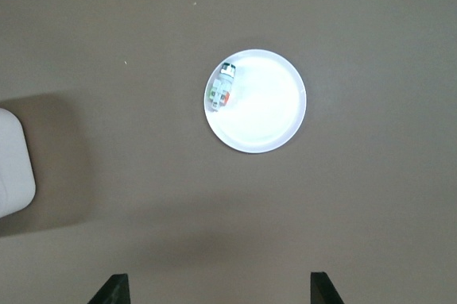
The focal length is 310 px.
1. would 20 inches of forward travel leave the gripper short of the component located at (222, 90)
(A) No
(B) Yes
A
